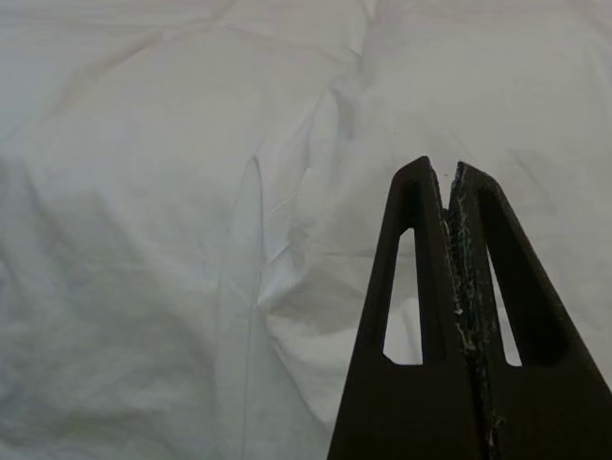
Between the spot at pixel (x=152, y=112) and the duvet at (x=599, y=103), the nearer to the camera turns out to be the duvet at (x=599, y=103).
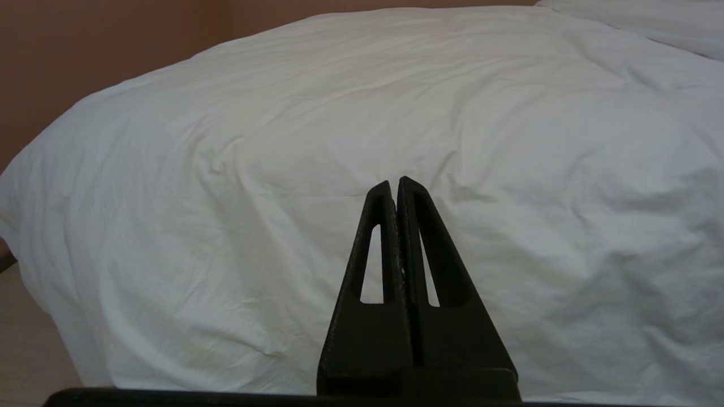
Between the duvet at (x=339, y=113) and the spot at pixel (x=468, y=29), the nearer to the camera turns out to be the duvet at (x=339, y=113).
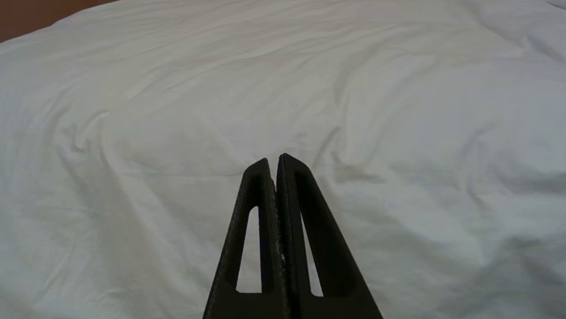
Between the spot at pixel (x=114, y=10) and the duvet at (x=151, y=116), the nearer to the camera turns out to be the duvet at (x=151, y=116).
